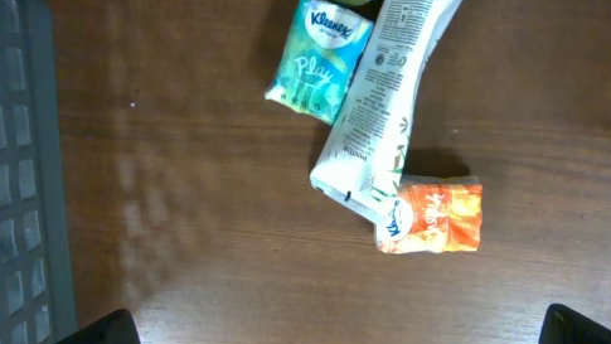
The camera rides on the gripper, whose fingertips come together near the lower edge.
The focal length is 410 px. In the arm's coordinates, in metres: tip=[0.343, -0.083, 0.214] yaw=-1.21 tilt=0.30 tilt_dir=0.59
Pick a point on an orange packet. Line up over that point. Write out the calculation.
Orange packet: at (432, 223)
Where the gripper would land: (360, 191)
Offset right in the image ≈ 0.052 m
Offset up in the image ≈ -0.024 m
Image right, in the arm's axes = (cos(yaw), sin(yaw)) = (cos(-1.21), sin(-1.21)) = (0.353, -0.936)
Image up, in the arm's axes = (-sin(yaw), cos(yaw)) = (0.936, 0.353)
Move = offset right × image right + offset up × image up = 0.052 × (0.353, -0.936) + (-0.024) × (0.936, 0.353) = (-0.004, -0.057) m
New position = tip + move = (0.343, -0.083) + (-0.004, -0.057) = (0.339, -0.140) m
Distance to move = √((-0.004)² + (-0.057)²) = 0.057 m
Already lined up (within 0.02 m)? 0.057 ≥ 0.02, so no
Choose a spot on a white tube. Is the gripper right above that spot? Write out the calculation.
White tube: at (357, 172)
Where the gripper would land: (360, 191)
Offset right in the image ≈ -0.002 m
Offset up in the image ≈ 0.014 m
Image right, in the arm's axes = (cos(yaw), sin(yaw)) = (cos(-1.21), sin(-1.21)) = (0.353, -0.936)
Image up, in the arm's axes = (-sin(yaw), cos(yaw)) = (0.936, 0.353)
Move = offset right × image right + offset up × image up = -0.002 × (0.353, -0.936) + 0.014 × (0.936, 0.353) = (0.012, 0.007) m
New position = tip + move = (0.343, -0.083) + (0.012, 0.007) = (0.355, -0.076) m
Distance to move = √(0.012² + 0.007²) = 0.014 m
Lined up (within 0.02 m)? 0.014 < 0.02, so yes
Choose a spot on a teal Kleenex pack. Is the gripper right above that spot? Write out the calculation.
Teal Kleenex pack: at (329, 34)
Where the gripper would land: (360, 191)
Offset right in the image ≈ -0.022 m
Offset up in the image ≈ 0.103 m
Image right, in the arm's axes = (cos(yaw), sin(yaw)) = (cos(-1.21), sin(-1.21)) = (0.353, -0.936)
Image up, in the arm's axes = (-sin(yaw), cos(yaw)) = (0.936, 0.353)
Move = offset right × image right + offset up × image up = -0.022 × (0.353, -0.936) + 0.103 × (0.936, 0.353) = (0.089, 0.057) m
New position = tip + move = (0.343, -0.083) + (0.089, 0.057) = (0.432, -0.026) m
Distance to move = √(0.089² + 0.057²) = 0.106 m
Lined up (within 0.02 m)? 0.106 ≥ 0.02, so no
